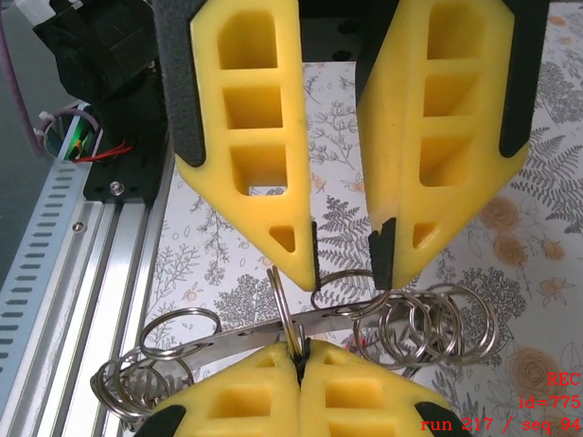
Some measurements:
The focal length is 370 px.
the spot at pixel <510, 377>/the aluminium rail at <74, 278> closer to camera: spot at pixel <510, 377>
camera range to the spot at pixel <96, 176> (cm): 37
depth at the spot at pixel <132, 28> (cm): 30
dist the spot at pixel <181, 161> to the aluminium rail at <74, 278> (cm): 31
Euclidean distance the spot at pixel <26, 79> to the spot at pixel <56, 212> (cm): 22
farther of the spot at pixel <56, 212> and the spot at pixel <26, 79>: spot at pixel <26, 79>
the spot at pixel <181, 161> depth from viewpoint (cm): 7
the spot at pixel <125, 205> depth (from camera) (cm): 37
